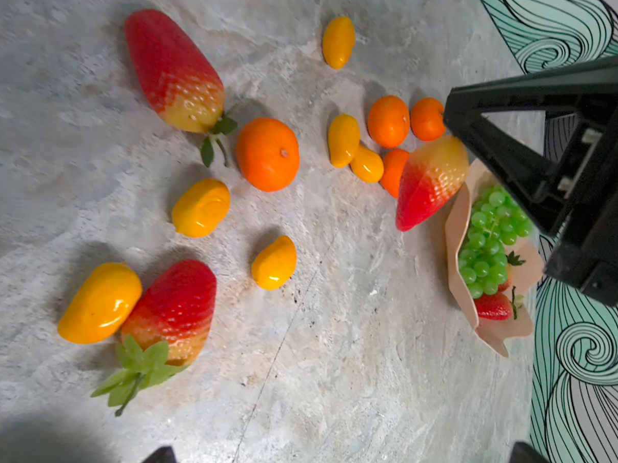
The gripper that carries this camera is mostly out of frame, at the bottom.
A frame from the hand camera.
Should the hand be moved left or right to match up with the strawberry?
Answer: right
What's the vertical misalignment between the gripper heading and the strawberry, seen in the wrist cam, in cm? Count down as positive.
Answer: -3.5
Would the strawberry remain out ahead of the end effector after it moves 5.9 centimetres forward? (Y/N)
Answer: Y
